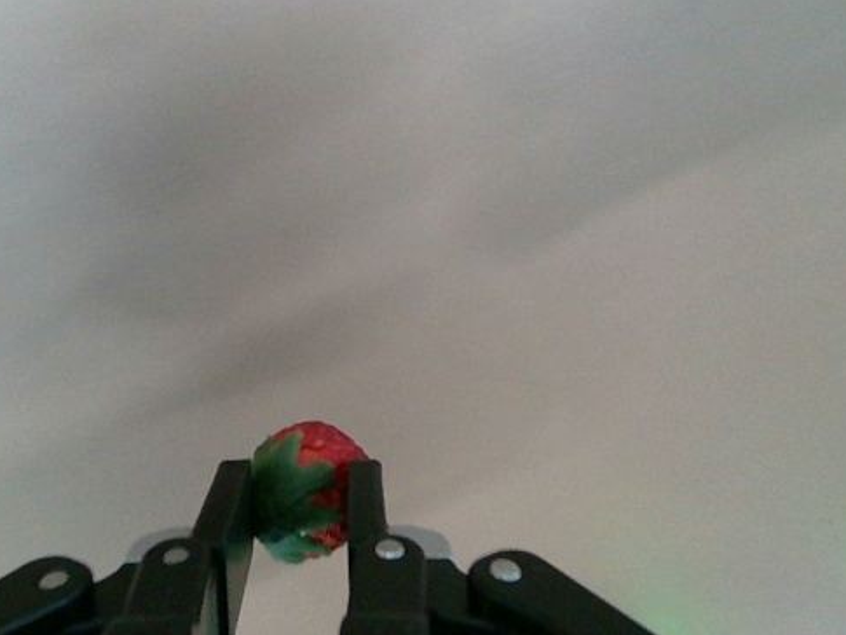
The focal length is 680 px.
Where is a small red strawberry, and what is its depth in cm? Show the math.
Location: (299, 470)
Opposite edges: (284, 560), (319, 423)
Apparent size = sqrt((319 - 284)^2 + (560 - 423)^2) = 141 px
True size ≈ 3.3 cm
Distance = focal length * true size / apparent size = 680 * 3.3 / 141 = 15.9 cm
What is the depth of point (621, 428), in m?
0.306
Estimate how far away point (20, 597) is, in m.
0.103
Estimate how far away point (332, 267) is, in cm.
26.1
